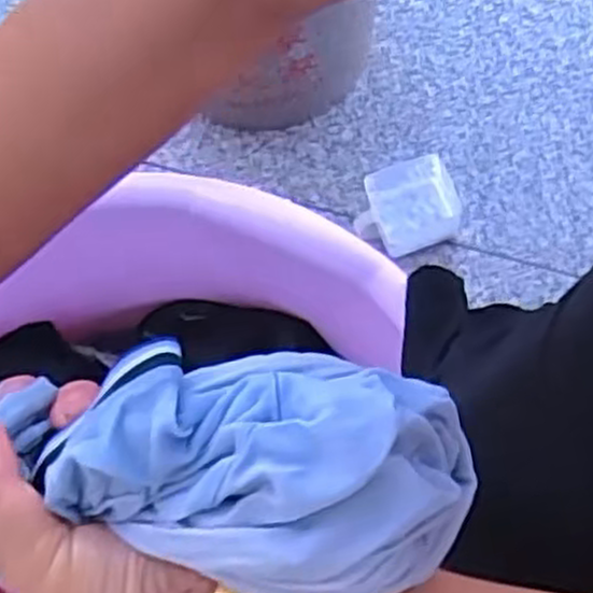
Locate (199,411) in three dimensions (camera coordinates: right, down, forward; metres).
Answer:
(-0.029, 0.035, 0.273)

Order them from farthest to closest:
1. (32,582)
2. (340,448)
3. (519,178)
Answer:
1. (519,178)
2. (32,582)
3. (340,448)

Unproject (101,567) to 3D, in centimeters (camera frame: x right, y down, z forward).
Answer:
(-5.9, 8.4, 28.2)

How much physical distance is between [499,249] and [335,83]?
0.249 meters

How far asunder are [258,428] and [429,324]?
30.9 centimetres

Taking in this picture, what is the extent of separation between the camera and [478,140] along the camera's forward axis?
82.5cm

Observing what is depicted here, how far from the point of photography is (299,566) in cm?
25.6

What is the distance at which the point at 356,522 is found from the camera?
256 millimetres

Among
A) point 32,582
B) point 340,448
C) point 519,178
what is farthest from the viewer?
point 519,178

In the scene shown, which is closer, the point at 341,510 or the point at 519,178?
the point at 341,510

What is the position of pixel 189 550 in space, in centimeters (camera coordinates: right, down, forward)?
(-3.1, 7.7, 27.0)

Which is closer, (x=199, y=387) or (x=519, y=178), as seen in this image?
(x=199, y=387)

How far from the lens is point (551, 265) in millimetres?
783

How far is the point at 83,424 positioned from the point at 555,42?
0.726m

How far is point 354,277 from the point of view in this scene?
60.3 centimetres

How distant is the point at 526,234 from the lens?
794 mm

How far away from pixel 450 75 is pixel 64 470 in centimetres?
68.4

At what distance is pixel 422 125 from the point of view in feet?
2.763

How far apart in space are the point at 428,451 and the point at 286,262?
0.377 meters

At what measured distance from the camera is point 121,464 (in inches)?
10.59

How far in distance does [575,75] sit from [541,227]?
6.86 inches

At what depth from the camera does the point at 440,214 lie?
0.815 metres
